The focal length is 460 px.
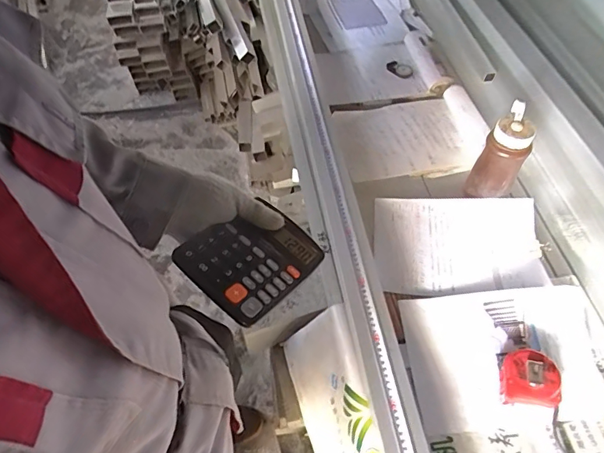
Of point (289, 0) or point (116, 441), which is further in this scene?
point (289, 0)

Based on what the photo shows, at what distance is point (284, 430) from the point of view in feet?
3.421

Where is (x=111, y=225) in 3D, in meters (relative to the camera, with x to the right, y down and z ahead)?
(-0.123, -0.001, 0.301)

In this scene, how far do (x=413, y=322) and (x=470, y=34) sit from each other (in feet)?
2.428

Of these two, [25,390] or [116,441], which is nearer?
[25,390]

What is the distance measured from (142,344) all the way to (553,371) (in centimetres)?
63.2

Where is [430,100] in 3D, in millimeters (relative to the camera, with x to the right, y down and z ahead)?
(282, -276, 1018)

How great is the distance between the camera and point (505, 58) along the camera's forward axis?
3.535 feet

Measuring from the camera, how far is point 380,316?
729mm

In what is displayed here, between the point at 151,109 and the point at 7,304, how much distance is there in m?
1.909

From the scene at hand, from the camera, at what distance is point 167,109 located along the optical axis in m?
1.944

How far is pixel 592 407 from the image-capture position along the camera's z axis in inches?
27.35

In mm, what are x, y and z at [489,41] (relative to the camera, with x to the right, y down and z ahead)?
(435, -430, 1078)

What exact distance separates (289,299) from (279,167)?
0.802m

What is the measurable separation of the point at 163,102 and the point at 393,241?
143.4 centimetres

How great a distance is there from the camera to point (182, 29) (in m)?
1.868

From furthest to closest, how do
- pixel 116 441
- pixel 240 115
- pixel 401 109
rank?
pixel 240 115
pixel 401 109
pixel 116 441

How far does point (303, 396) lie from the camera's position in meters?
0.836

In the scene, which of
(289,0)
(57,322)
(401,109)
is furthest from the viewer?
(289,0)

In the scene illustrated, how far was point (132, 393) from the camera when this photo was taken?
27.7 cm

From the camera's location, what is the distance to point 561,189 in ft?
2.976

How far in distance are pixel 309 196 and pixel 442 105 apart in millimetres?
351

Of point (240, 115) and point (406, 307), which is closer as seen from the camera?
point (406, 307)
